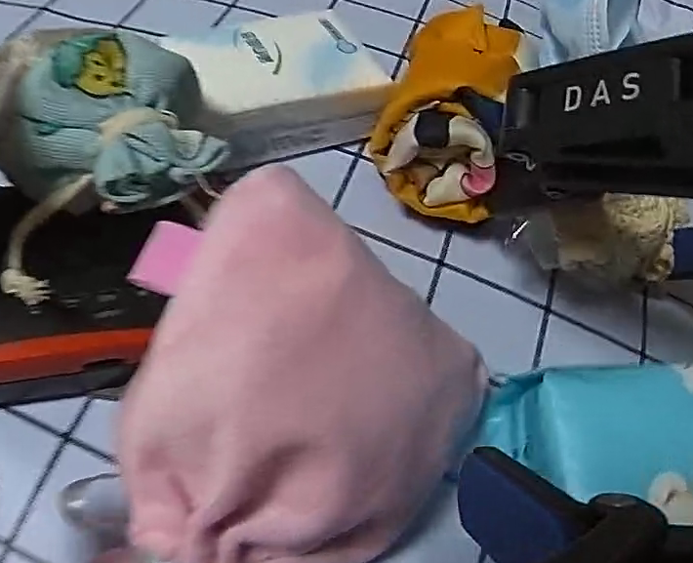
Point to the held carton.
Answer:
I can't see the held carton here.
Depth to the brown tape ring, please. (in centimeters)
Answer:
I don't see the brown tape ring anywhere in the frame.
How far from the camera would you say the pink drawstring pouch at (292,389) is? (in centimeters)
Answer:
That's 14.3 cm.
